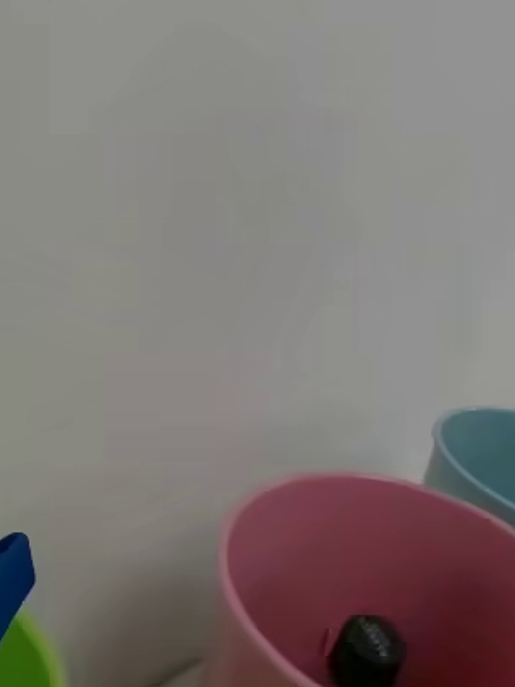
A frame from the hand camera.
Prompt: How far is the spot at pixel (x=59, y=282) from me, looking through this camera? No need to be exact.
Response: The camera is 12in from the spot at pixel (x=59, y=282).

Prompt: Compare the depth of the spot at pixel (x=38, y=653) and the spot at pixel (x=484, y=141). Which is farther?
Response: The spot at pixel (x=484, y=141) is further away.

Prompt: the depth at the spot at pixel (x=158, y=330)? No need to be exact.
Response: Roughly 14in from the viewpoint.

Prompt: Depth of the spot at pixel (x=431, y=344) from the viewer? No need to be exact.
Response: It's about 21in away.

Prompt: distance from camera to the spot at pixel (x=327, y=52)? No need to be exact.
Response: 14in.

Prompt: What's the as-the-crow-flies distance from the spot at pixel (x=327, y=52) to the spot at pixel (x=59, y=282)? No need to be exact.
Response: Roughly 7in.

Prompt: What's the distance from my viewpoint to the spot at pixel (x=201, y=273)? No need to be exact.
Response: 14in or so.

